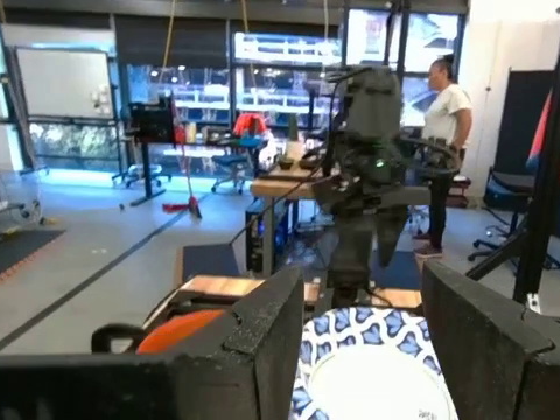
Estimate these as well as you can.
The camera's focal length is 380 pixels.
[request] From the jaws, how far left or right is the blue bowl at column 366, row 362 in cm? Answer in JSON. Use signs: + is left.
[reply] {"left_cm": -3.0}
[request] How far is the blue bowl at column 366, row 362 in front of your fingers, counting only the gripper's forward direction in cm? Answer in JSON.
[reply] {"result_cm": 23.5}
